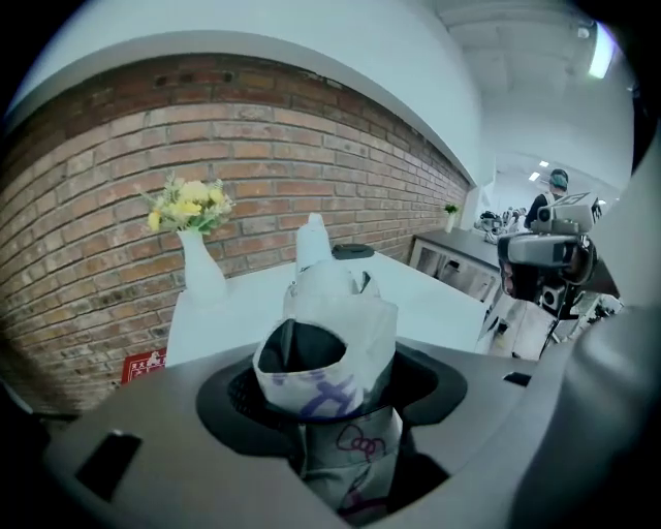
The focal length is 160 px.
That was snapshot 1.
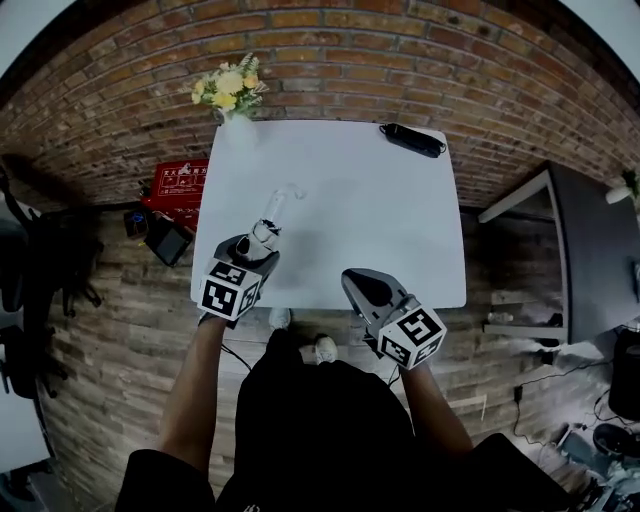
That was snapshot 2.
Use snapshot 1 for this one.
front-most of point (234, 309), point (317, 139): point (234, 309)
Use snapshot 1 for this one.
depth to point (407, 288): 455 millimeters
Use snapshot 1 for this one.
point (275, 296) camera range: 404 millimeters
